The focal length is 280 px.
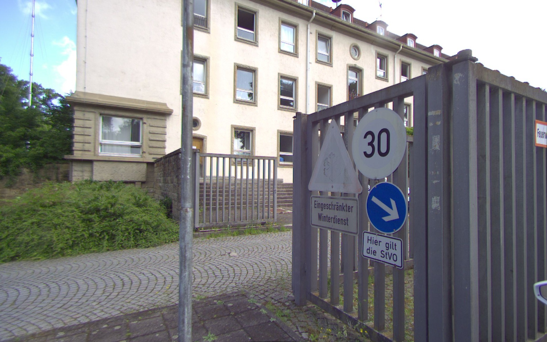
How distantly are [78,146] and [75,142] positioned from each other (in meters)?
0.19

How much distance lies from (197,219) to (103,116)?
8191 mm

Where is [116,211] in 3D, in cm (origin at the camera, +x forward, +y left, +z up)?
(723, 410, -96)

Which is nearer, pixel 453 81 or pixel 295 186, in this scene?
pixel 453 81

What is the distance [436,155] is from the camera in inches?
75.1

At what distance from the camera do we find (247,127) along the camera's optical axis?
54.5 feet

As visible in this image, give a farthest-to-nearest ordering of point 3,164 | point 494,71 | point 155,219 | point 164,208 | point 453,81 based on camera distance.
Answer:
point 3,164 > point 164,208 > point 155,219 > point 494,71 > point 453,81

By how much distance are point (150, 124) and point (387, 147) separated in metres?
13.9

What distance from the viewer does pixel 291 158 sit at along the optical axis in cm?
349

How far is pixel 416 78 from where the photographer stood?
6.78 ft

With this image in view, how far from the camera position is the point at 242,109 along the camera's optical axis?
54.1 ft

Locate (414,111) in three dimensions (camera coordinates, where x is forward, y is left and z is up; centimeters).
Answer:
(208, -103, 44)

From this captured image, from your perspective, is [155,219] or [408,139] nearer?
[408,139]

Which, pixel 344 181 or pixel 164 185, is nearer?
pixel 344 181

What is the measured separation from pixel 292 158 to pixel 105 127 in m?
13.2

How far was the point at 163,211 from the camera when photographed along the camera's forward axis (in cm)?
905

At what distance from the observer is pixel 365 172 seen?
2.44 m

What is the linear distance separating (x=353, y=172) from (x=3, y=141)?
62.5 ft

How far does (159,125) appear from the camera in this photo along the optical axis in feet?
46.5

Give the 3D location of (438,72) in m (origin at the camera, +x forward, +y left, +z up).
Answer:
(1.94, -1.12, 0.67)

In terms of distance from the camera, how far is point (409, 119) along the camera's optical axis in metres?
2.09

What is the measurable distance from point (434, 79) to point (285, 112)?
53.9 ft

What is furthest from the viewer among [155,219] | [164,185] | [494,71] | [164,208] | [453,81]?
[164,185]
